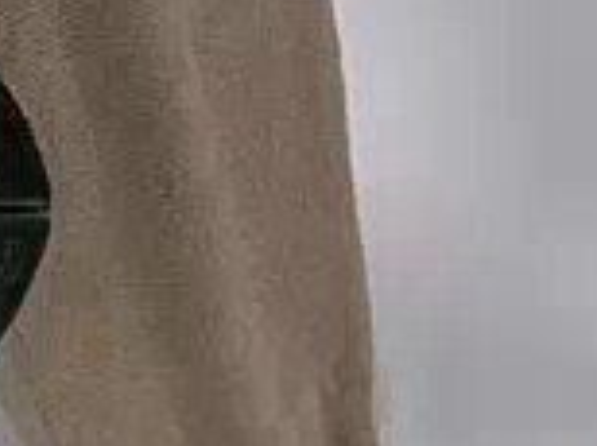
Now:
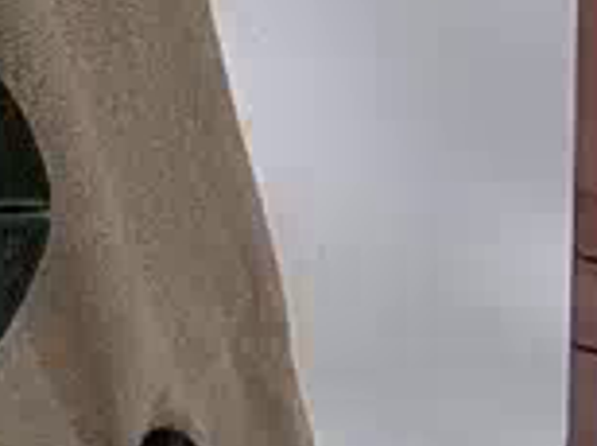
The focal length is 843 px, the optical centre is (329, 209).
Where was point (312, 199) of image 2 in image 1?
[411, 265]
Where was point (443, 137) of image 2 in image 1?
[543, 215]
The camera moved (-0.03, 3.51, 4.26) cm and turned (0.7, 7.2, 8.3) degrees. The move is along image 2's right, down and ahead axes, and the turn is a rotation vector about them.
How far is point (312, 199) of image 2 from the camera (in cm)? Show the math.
Match in image 1: (411, 265)
Lens distortion: small
Without the rotation = (411, 265) rotated by (-0.7, -7.2, -8.3) degrees = (313, 270)
Disparity in y = 270 - 199 = 71 px
Pixels from centre = 270 - 209 = 61 px
Depth = (focal length × move down - pixels from centre × move ahead) / disparity = (843 × 3.51 - 61 × 4.26) / 71 = (2958.93 - 259.86) / 71 = 2699.07 / 71 = 38.0 cm
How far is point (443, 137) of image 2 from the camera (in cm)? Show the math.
Match in image 1: (543, 215)
Lens distortion: small
Without the rotation = (543, 215) rotated by (-0.7, -7.2, -8.3) degrees = (433, 202)
Disparity in y = 202 - 137 = 65 px
Pixels from centre = 202 - 209 = -7 px
Depth = (focal length × move down - pixels from centre × move ahead) / disparity = (843 × 3.51 - (-7) × 4.26) / 65 = (2958.93 - (-29.82)) / 65 = 2988.75 / 65 = 46.0 cm
